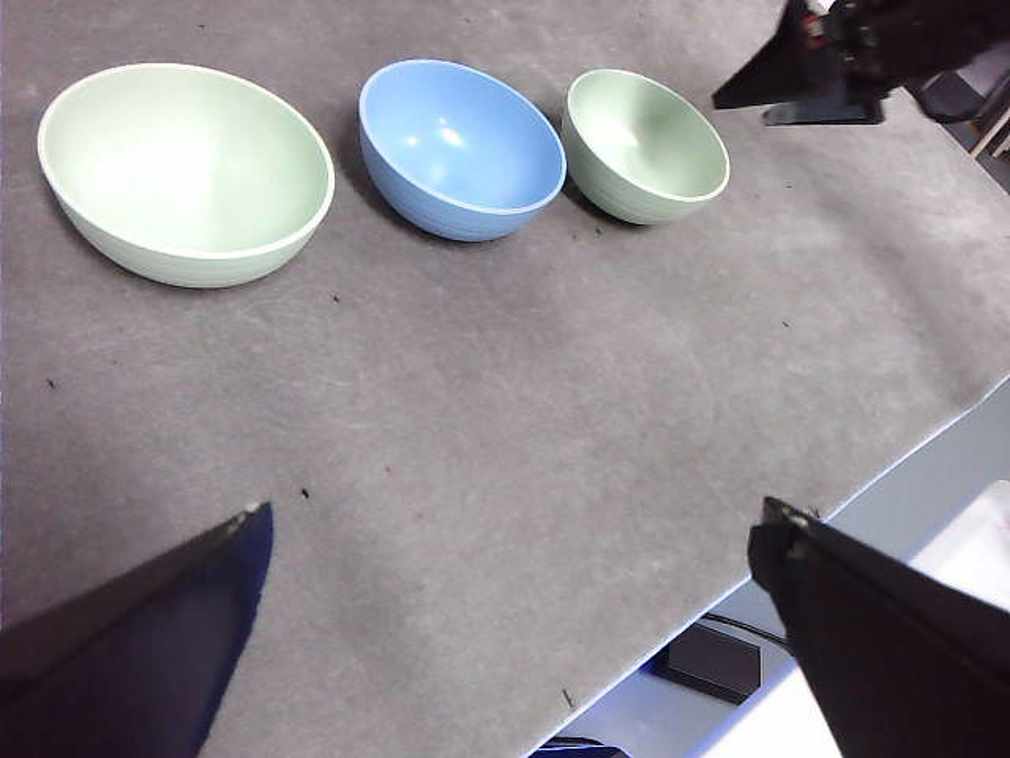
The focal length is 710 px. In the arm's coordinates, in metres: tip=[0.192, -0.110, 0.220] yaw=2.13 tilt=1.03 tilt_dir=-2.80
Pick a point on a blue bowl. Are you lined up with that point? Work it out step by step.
Blue bowl: at (464, 157)
Where the gripper would land if it went straight down: (342, 735)
Offset right in the picture ~ 0.031 m
Offset up in the picture ~ 0.369 m
Picture right, in the arm's axes = (cos(yaw), sin(yaw)) = (cos(2.13), sin(2.13)) = (-0.531, 0.848)
Picture up, in the arm's axes = (-sin(yaw), cos(yaw)) = (-0.848, -0.531)
Move = offset right * picture right + offset up * picture up = 0.031 * (-0.531, 0.848) + 0.369 * (-0.848, -0.531) = (-0.329, -0.170) m
New position = tip + move = (0.192, -0.110) + (-0.329, -0.170) = (-0.137, -0.280) m
Length of the move = sqrt((-0.329)**2 + (-0.170)**2) = 0.370 m
Lined up (within 0.02 m)? 0.370 >= 0.02, so no
